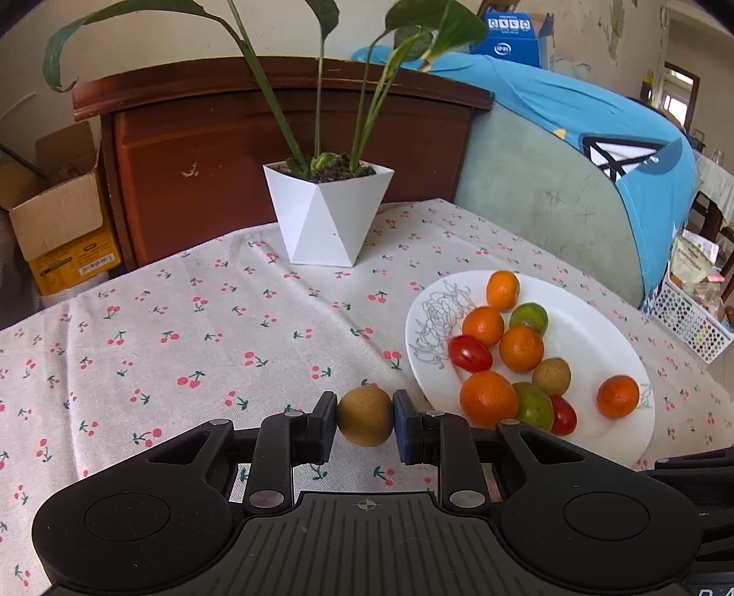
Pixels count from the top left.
[request] Which one is farther, camera-wise: the surface at (289, 265) or the surface at (263, 480)? Use a full sentence.
[reply] Measured from the camera, the farther of the surface at (289, 265) and the surface at (263, 480) is the surface at (289, 265).
[request] At what distance from the camera does the surface at (145, 327) appear? Use a full sentence.
[reply] In camera coordinates, the surface at (145, 327) has a depth of 8.3 inches.
[request] What distance is the surface at (312, 354) from the camera at? Use a full sentence.
[reply] In camera coordinates, the surface at (312, 354) has a depth of 8.4 inches.
[request] Less than 9 inches between the lens and the surface at (105, 268)? Yes or no?
[reply] no
[request] How far would I have to move to get from the surface at (105, 268) to the surface at (145, 327) in a straight line? Use a full sentence.
[reply] Between the surface at (105, 268) and the surface at (145, 327), the distance is 9.6 inches.
